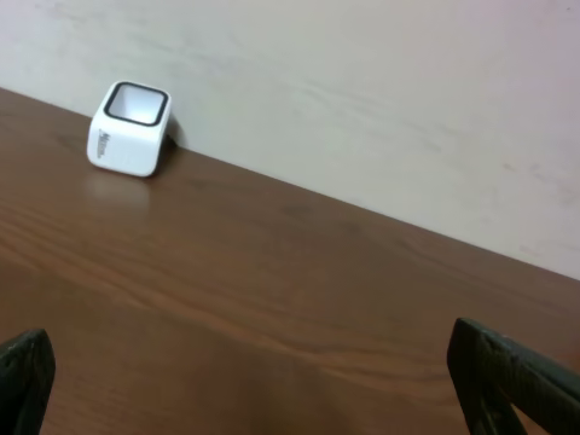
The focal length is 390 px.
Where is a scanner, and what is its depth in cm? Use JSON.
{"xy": [129, 129], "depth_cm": 48.0}
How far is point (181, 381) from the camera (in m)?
0.274
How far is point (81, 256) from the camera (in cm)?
35.4
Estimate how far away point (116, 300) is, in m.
0.321
